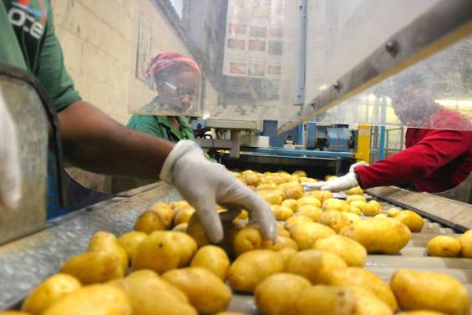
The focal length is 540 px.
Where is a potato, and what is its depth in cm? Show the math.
Pixel: (382, 233)
Edge pixels: (340, 231), (410, 238)
Apparent size = √((410 − 340)² + (238 − 231)²) = 70 px
True size ≈ 10.4 cm
Distance from the camera = focal length × true size / apparent size = 540 × 10.4 / 70 = 80.2 cm
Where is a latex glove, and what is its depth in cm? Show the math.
Pixel: (213, 190)
Edge pixels: (168, 156), (276, 236)
Apparent size = √((276 − 168)² + (236 − 156)²) = 134 px
True size ≈ 19.1 cm
Distance from the camera = focal length × true size / apparent size = 540 × 19.1 / 134 = 77.0 cm
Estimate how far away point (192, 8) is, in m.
1.16
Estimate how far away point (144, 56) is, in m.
1.15
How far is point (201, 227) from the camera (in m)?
0.75
